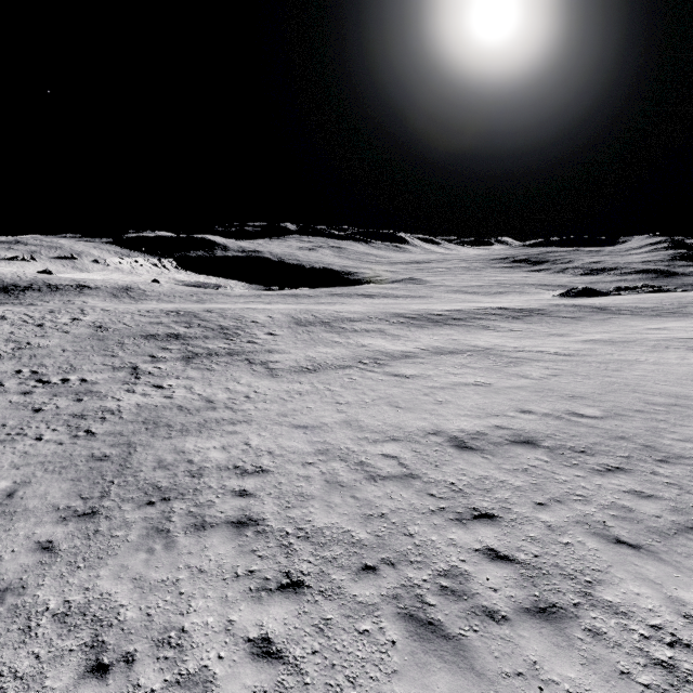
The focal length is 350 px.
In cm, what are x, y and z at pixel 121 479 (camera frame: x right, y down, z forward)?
(-645, 381, 995)

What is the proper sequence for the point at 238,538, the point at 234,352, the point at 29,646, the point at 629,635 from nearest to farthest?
the point at 629,635 → the point at 29,646 → the point at 238,538 → the point at 234,352

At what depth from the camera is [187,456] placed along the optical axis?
36.1ft

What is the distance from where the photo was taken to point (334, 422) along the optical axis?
1288 cm

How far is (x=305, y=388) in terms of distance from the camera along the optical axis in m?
17.5

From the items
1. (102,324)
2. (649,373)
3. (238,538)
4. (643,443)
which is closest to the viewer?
(238,538)

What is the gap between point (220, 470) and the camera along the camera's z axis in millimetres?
10023

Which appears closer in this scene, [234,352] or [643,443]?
[643,443]

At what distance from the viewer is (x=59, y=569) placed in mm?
6766

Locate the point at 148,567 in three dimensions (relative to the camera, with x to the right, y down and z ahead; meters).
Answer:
(-3.77, 4.22, 6.61)

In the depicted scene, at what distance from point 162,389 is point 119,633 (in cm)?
1425

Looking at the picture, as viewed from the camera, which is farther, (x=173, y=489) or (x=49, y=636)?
(x=173, y=489)

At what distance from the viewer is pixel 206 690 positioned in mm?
4488

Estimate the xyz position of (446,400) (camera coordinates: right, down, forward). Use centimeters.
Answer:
(420, 225, 1452)

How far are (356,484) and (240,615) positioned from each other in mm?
3927

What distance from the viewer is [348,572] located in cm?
616

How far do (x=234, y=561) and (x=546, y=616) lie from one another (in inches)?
209

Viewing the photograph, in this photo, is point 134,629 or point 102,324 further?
point 102,324

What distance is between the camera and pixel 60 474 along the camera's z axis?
34.2 feet

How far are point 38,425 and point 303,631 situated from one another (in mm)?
15076

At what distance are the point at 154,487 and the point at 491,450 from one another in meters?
9.45

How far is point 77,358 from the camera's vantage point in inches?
914

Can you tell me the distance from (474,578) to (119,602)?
6043 millimetres
